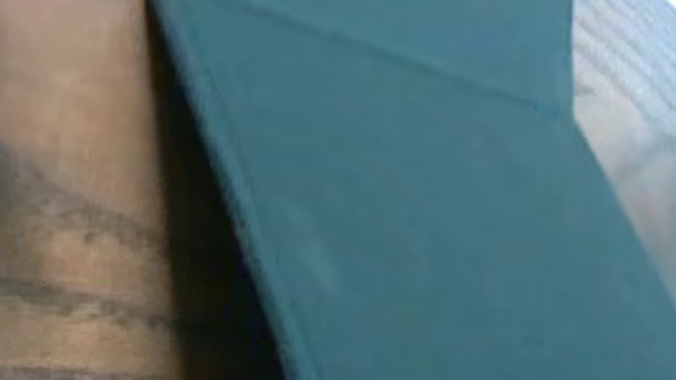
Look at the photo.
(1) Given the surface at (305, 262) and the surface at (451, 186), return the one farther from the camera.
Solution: surface at (451, 186)
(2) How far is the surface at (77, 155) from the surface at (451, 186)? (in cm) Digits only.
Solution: 10
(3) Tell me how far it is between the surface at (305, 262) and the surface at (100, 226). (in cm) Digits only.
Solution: 4
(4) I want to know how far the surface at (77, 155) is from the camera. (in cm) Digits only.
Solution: 13
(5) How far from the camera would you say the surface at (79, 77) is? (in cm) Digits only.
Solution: 13
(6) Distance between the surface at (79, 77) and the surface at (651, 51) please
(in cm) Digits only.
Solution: 33
